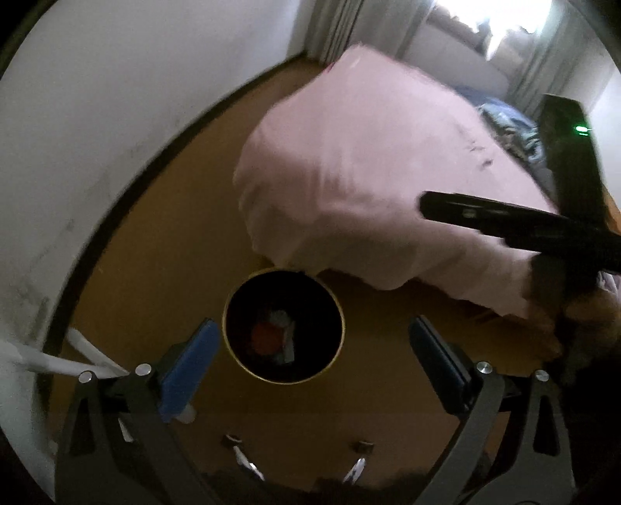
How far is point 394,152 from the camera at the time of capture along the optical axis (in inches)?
21.46

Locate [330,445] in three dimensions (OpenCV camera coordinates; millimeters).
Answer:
(52, 563, 524)

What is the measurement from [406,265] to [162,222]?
2.632 ft

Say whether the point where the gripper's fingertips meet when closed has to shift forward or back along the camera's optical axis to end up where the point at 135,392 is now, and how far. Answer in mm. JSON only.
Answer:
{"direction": "back", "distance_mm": 81}

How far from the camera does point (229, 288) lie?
693mm

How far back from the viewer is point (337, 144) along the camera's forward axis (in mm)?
491

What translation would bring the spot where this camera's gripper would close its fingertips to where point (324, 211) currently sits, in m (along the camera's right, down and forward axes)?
(0.022, -0.109, 0.304)

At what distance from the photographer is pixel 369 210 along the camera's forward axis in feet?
1.427

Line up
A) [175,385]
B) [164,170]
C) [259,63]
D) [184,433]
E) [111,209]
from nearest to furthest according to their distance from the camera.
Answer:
[175,385] < [184,433] < [111,209] < [164,170] < [259,63]

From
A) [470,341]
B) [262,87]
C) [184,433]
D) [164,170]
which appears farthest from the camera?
[262,87]

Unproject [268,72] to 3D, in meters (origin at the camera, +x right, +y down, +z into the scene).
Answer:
(-0.332, -1.346, 1.403)

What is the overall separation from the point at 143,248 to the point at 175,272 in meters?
0.168

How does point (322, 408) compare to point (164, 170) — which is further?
point (164, 170)

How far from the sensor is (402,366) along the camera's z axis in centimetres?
67.4

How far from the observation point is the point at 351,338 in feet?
2.281

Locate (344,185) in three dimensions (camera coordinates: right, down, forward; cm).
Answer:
(6.2, -12.5, 44.1)

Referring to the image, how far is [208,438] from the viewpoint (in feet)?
1.504

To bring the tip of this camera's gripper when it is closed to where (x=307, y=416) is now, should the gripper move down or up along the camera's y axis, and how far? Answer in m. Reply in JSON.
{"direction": "down", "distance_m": 0.430}

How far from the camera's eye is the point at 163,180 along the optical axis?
0.829 meters

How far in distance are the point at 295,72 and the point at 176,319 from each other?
2112 mm

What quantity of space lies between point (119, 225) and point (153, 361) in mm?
521

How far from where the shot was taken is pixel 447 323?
2.543 ft

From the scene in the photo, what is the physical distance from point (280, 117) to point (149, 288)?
62.9 cm

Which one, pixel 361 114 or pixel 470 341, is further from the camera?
pixel 470 341

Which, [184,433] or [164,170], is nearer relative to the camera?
[184,433]

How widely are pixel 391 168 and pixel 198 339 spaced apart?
52.8cm

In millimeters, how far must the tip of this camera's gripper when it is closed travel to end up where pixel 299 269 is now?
415
